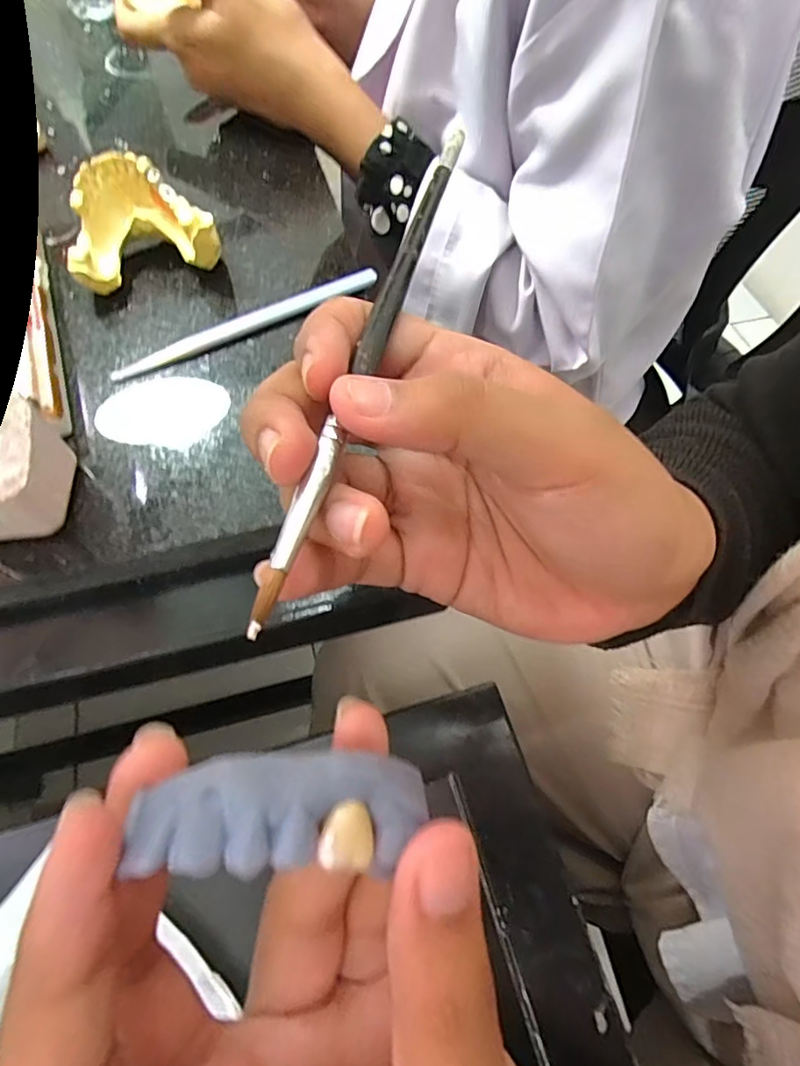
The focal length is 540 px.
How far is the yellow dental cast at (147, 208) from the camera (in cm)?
27.2
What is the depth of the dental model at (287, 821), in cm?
8.9
